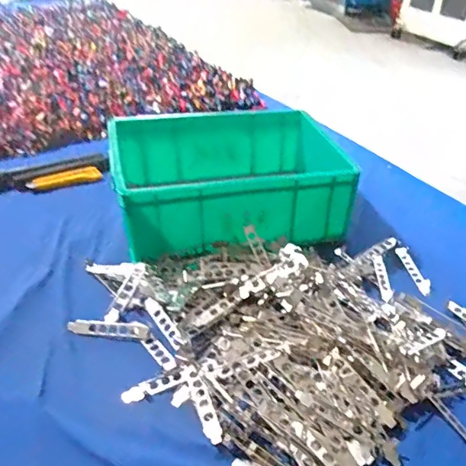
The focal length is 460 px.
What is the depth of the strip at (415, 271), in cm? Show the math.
Endpoints: (399, 246), (429, 294)
True size ≈ 10.0 cm
Apparent size = √((429 - 399)² + (294 - 246)²) = 57 px
Distance from the camera = focal length × true size / apparent size = 460 × 10.0 / 57 = 80.7 cm
